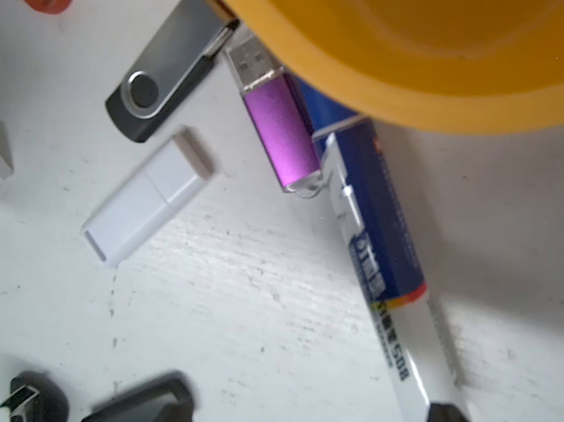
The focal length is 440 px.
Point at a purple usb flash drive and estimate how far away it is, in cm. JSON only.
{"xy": [264, 80], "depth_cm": 14.0}
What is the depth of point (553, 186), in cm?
12.8
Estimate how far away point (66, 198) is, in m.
0.18
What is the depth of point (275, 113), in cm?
13.9
